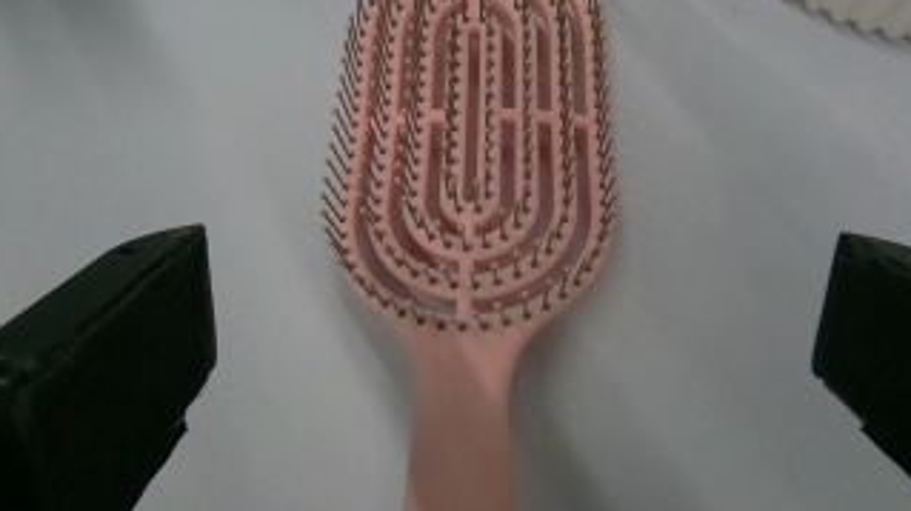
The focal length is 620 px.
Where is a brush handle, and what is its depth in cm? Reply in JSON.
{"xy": [461, 463], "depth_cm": 12.3}
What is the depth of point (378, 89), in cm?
17.5
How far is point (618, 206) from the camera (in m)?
0.164
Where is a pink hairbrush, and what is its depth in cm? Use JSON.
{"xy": [469, 198], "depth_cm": 15.4}
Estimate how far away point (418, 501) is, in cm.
12.2
